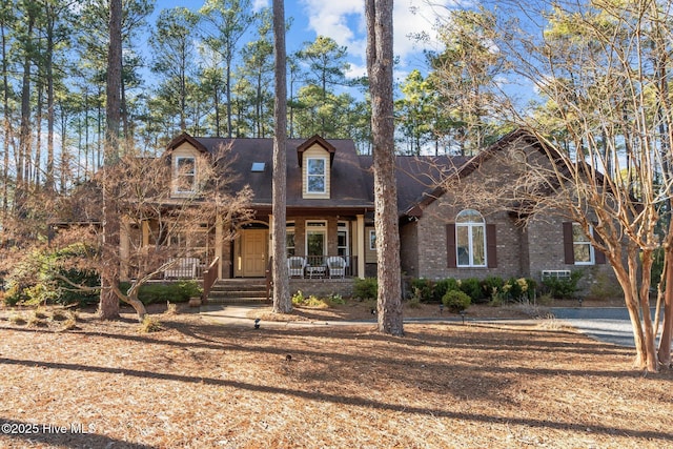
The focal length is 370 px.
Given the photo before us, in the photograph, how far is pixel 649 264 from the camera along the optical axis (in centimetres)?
532

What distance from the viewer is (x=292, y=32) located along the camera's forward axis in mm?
24266

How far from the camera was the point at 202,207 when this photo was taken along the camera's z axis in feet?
29.8

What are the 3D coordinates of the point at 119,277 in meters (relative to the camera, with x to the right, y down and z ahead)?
(-4.81, 1.16, 8.19)

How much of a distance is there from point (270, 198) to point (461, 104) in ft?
32.2

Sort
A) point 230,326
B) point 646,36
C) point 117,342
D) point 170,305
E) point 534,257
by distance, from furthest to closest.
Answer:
point 534,257, point 170,305, point 230,326, point 117,342, point 646,36

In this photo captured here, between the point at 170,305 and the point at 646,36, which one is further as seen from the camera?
the point at 170,305

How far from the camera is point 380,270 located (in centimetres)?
718

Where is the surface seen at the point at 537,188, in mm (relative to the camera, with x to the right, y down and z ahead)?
(3602, -639, 6617)

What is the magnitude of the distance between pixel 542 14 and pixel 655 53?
5.16 feet

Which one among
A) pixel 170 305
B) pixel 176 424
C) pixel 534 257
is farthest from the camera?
pixel 534 257

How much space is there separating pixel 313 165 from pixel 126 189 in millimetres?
8186

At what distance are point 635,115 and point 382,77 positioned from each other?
4.26m

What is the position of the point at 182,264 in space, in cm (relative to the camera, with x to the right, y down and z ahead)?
(-552, 143, 1326)

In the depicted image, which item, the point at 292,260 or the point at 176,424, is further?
the point at 292,260

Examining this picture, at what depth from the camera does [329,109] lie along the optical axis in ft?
84.5

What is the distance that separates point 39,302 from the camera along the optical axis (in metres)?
10.5

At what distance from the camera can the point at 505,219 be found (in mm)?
13625

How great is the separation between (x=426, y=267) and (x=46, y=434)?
11.5 m

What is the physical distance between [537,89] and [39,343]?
9467 millimetres

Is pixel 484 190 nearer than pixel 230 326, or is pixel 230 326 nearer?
pixel 484 190

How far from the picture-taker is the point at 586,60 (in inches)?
221

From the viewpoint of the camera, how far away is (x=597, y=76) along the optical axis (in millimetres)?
5598
